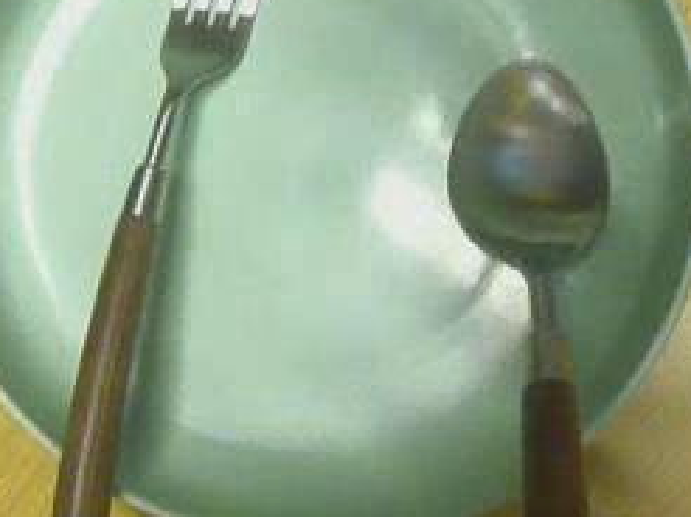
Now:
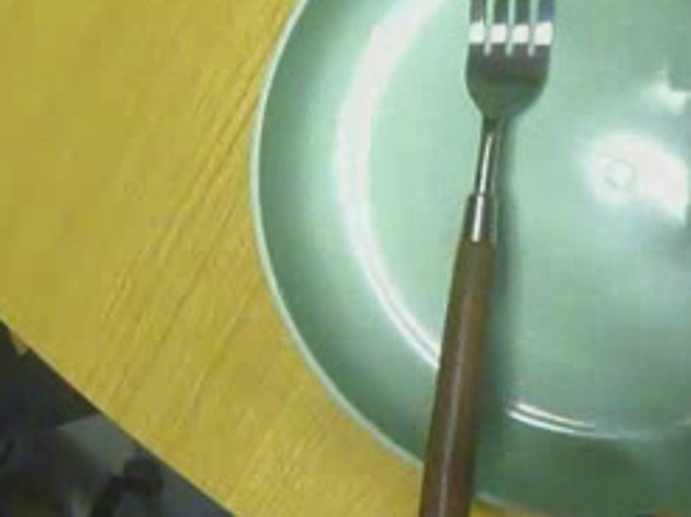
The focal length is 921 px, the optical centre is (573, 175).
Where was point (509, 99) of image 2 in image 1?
[202, 70]
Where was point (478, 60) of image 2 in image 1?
[177, 27]
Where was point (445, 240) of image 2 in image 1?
[107, 214]
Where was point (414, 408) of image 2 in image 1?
[56, 393]
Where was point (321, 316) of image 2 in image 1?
out of view
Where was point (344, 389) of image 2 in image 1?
out of view
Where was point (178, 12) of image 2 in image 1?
out of view
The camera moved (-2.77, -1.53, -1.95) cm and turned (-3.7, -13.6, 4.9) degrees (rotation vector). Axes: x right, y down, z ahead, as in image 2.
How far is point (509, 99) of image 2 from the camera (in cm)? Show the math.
Same point in image 1: (202, 70)
Lens distortion: too large to triangulate
Depth by eye ≈ 26.4 cm
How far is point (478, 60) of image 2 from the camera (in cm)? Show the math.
Same point in image 1: (177, 27)
Lens distortion: too large to triangulate
Depth by eye ≈ 26.6 cm
